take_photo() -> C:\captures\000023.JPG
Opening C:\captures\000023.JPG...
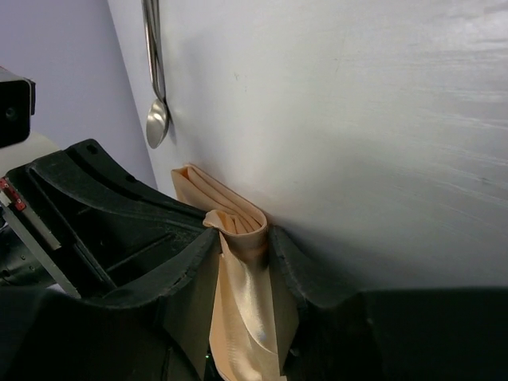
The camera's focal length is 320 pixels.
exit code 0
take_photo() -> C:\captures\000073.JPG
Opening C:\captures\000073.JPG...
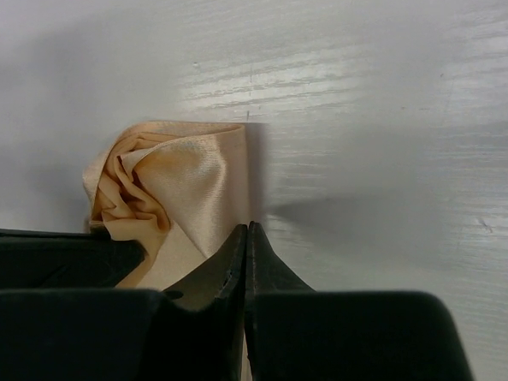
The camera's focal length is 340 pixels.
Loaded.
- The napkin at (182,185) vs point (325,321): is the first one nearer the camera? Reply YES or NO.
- NO
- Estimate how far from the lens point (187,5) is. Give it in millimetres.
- About 147 mm
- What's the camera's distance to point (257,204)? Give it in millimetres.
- About 164 mm
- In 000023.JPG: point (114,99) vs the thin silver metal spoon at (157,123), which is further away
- Point (114,99)
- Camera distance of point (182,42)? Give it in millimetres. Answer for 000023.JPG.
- About 202 mm
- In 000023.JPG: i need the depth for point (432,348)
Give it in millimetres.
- About 30 mm
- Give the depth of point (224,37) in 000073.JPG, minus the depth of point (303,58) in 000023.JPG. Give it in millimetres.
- 51 mm
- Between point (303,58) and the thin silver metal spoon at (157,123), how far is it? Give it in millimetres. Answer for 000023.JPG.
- About 254 mm
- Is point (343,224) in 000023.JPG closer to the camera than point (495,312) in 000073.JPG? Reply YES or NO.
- YES
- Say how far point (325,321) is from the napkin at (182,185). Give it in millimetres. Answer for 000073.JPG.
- About 132 mm
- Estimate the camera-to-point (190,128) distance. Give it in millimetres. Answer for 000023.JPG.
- About 250 mm
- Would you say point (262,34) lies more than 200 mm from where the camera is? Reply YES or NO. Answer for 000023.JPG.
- NO
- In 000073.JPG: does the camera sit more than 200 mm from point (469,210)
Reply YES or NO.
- NO
